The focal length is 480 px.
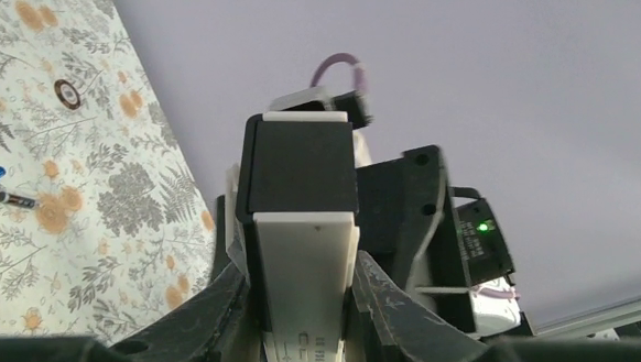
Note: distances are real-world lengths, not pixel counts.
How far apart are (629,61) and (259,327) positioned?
2.775 ft

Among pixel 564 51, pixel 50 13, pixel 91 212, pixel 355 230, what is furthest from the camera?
pixel 564 51

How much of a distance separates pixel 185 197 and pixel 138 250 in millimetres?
194

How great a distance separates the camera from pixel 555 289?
33.56 inches

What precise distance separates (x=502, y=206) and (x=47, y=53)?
0.731m

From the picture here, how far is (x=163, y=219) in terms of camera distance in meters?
0.703

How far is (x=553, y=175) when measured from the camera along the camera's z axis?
0.810 meters

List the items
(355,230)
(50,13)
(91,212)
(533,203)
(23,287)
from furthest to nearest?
(533,203) → (50,13) → (91,212) → (23,287) → (355,230)

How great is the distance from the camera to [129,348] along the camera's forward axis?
7.0 centimetres

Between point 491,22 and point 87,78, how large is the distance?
0.620 meters

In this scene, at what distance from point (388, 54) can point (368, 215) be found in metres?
0.594

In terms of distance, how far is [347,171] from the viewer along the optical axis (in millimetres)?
93

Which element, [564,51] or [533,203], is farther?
[533,203]

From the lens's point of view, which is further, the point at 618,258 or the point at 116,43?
the point at 618,258

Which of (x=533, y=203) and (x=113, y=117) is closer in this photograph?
(x=113, y=117)

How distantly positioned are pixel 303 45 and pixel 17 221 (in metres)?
0.528

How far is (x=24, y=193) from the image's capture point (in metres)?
0.469

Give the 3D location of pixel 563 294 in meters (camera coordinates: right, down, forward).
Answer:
(0.441, 0.206, 0.852)

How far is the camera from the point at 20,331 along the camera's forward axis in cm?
40.3

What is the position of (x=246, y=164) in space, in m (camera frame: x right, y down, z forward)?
(-0.015, -0.003, 0.093)

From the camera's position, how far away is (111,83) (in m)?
0.709

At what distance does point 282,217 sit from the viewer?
86mm

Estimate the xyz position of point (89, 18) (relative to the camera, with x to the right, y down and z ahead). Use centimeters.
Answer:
(-35.1, -24.8, 72.1)
